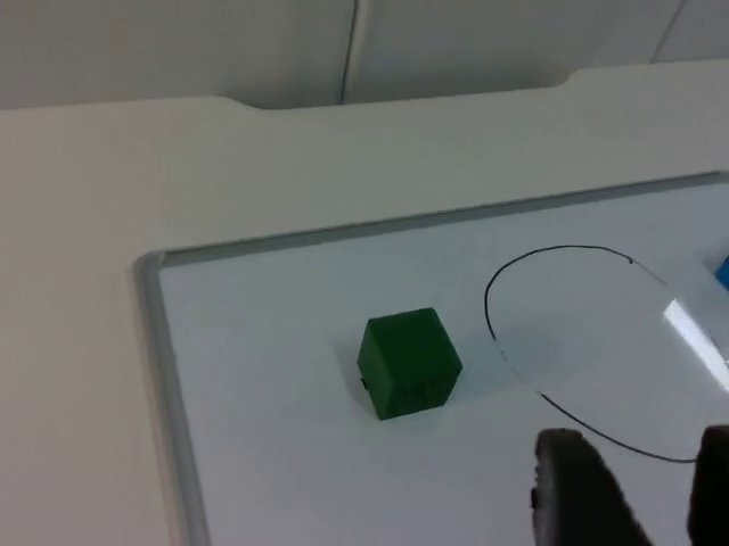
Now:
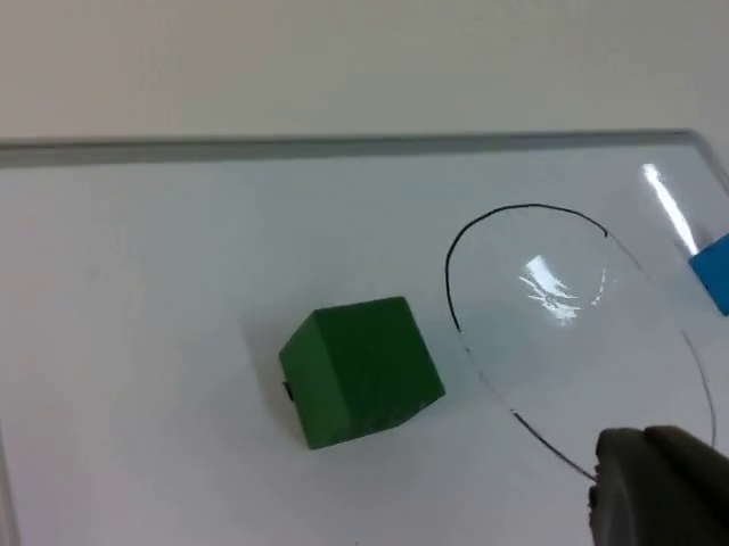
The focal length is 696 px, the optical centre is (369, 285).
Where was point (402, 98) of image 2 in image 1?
[451, 184]
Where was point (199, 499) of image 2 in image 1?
[306, 450]
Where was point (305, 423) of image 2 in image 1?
[375, 401]
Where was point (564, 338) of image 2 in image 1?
[590, 340]
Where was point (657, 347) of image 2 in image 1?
[681, 342]
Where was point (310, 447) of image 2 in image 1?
[380, 418]
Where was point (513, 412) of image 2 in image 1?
[539, 393]
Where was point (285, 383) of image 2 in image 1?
[361, 379]
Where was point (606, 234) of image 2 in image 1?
[631, 262]
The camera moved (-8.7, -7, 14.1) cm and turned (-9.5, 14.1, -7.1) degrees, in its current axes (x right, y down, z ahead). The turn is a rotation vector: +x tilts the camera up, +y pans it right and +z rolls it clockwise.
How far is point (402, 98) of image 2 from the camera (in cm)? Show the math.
Match in image 1: (451, 184)
Lens distortion: small
With the camera's turn undone = (451, 184) rotated by (9.5, -14.1, 7.1) degrees = (299, 63)
Disparity in x = 299 - 402 = -103 px
Pixels from centre = 299 - 369 = -70 px
Depth = (focal length × move right - pixels from centre × move ahead) / disparity = (696 × (-8.7) - (-70) × 14.1) / (-103) = (-6055.2 - (-987)) / (-103) = -5068.2 / (-103) = 49.2 cm
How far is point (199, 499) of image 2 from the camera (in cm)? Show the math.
Match in image 1: (306, 450)
Lens distortion: small
With the camera's turn undone = (306, 450) rotated by (9.5, -14.1, 7.1) degrees = (116, 317)
Disparity in y = 317 - 499 = -182 px
Pixels from centre = 317 - 285 = 32 px
Depth = (focal length × move down - pixels from centre × move ahead) / disparity = (696 × (-7) - 32 × 14.1) / (-182) = (-4872 - 451.2) / (-182) = -5323.2 / (-182) = 29.2 cm
